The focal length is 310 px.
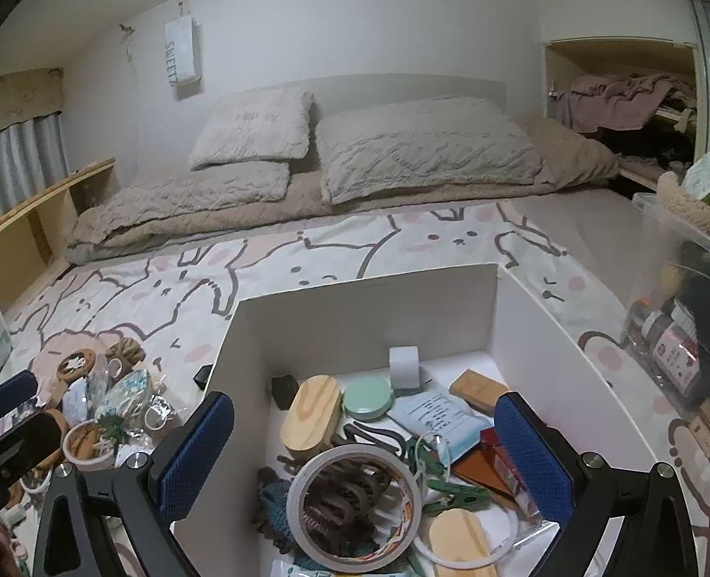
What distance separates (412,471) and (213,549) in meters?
0.158

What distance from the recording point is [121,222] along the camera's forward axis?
0.702 meters

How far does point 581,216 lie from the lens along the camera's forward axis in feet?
2.001

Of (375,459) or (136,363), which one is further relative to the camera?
(136,363)

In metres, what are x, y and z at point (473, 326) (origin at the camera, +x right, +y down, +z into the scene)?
(0.128, 0.040, 0.314)

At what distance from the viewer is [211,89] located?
906mm

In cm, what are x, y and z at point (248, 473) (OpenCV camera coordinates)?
(-8.8, 14.8, 20.5)

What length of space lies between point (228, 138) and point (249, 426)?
0.869m

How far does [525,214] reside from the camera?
0.611 m

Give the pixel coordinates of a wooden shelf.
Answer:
[40, 223]

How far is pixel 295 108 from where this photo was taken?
858mm

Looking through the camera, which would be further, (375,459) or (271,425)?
(271,425)

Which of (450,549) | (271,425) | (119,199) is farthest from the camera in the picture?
(119,199)

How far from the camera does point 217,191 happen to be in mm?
762

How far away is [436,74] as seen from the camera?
958mm

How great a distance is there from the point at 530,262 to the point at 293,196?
0.589 m

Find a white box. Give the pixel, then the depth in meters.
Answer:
(378,292), 0.287 meters

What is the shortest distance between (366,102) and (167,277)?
91.1cm

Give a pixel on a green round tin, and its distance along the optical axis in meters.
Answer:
(367,398), 0.283 meters

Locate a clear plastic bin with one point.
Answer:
(687, 312)

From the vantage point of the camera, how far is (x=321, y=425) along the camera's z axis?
0.827 feet

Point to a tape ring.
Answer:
(356, 499)
